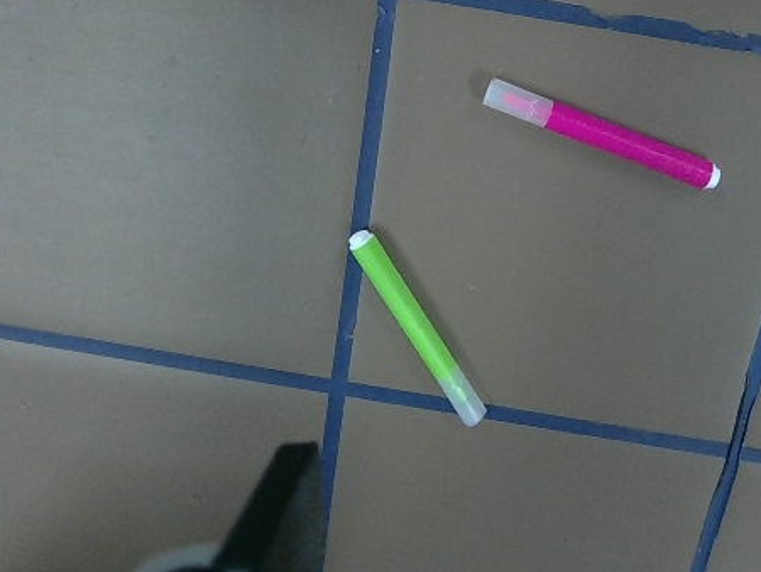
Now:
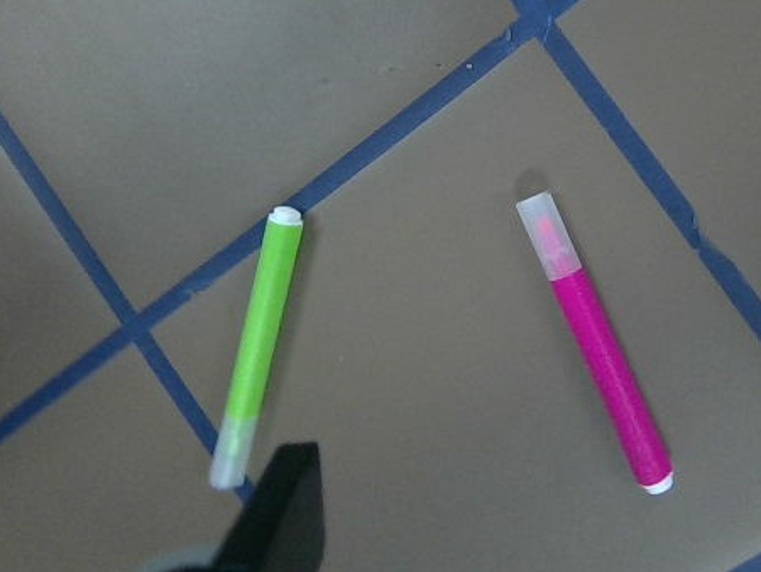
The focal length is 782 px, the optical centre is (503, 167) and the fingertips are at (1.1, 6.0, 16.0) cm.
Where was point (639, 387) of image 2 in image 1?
[652, 137]
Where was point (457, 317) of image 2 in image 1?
[512, 199]
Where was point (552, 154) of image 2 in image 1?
[476, 54]
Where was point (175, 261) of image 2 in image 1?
[322, 328]
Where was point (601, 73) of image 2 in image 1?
out of view
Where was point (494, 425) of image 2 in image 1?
[593, 237]
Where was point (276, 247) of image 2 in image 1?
[372, 262]
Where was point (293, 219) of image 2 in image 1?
[365, 237]
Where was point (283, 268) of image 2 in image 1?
[388, 269]
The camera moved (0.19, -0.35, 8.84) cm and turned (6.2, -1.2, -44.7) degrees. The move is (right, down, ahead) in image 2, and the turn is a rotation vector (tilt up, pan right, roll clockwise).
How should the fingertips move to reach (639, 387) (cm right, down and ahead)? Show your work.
Same point in image 1: (652, 137)
Lens distortion: small
With the camera's turn undone = (652, 137) rotated by (-6.2, 1.2, 44.7) degrees = (615, 335)
Parallax in y = 335 - 387 = -52 px
Pixels from centre = 335 - 167 = 168 px
Depth = (focal length × move down - pixels from centre × move ahead) / parallax = (782 × (-0.35) - 168 × 8.84) / (-52) = (-273.7 - 1485.12) / (-52) = -1758.82 / (-52) = 33.8 cm
Right of the camera = (x - centre x) × depth / focal length = (639 - 503) × 33.8 / 782 = 5.9 cm
Down from the camera = (y - centre y) × depth / focal length = (387 - 167) × 33.8 / 782 = 9.5 cm
Offset = (right, down, depth) - fingertips = (5.9, 9.5, 33.8) - (1.1, 6.0, 16.0) = (4.8, 3.5, 17.8) cm
Is that point where the fingertips would close? no
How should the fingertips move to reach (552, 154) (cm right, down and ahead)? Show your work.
Same point in image 1: (476, 54)
Lens distortion: small
With the camera's turn undone = (476, 54) rotated by (-6.2, 1.2, 44.7) degrees = (546, 151)
Parallax in x = 546 - 552 = -6 px, too small to triangulate
Depth ≈ 33.0 cm
Right of the camera = (x - centre x) × depth / focal length = (552 - 503) × 33.0 / 782 = 2.1 cm
Down from the camera = (y - centre y) × depth / focal length = (154 - 167) × 33.0 / 782 = -0.5 cm
Offset = (right, down, depth) - fingertips = (2.1, -0.5, 33.0) - (1.1, 6.0, 16.0) = (1.0, -6.5, 17.0) cm
Is that point where the fingertips would close? no
